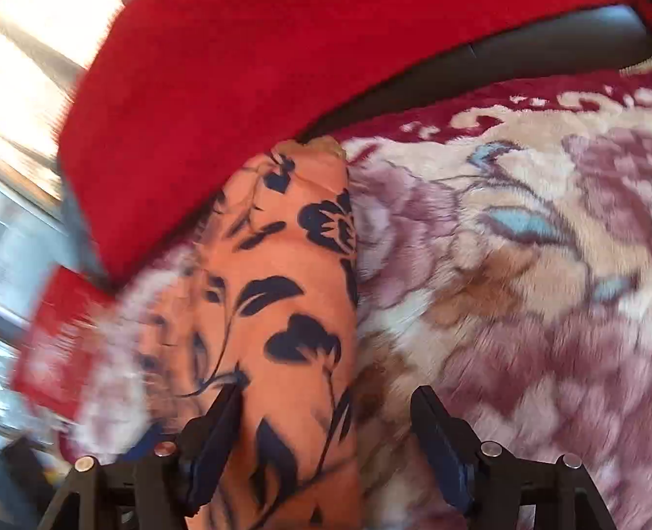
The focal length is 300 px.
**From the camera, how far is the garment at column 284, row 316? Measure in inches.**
I'd estimate 4.5 in.

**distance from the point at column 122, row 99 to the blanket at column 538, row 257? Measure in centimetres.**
It's about 68.4 cm.

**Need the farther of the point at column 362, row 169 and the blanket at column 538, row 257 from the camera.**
That would be the point at column 362, row 169.

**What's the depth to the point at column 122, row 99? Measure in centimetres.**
That's 43.4 cm.

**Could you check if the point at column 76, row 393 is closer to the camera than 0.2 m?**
No.

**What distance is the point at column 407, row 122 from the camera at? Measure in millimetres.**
257 mm or so.

